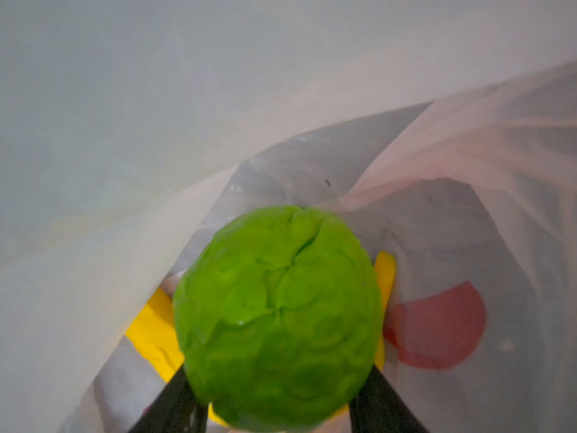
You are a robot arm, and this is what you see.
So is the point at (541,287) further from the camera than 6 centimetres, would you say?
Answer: Yes
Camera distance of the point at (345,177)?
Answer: 15.1 centimetres
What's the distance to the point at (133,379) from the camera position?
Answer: 16.2 centimetres
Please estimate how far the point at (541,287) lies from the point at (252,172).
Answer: 16.6 centimetres
